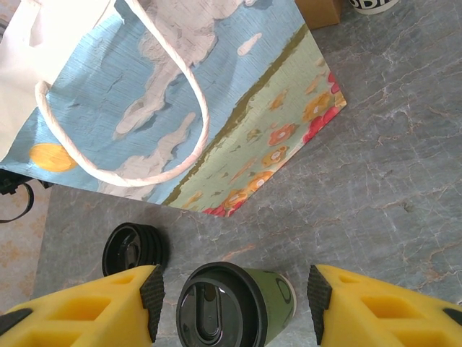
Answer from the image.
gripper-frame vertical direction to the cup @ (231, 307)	down
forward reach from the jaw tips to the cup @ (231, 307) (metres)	0.084
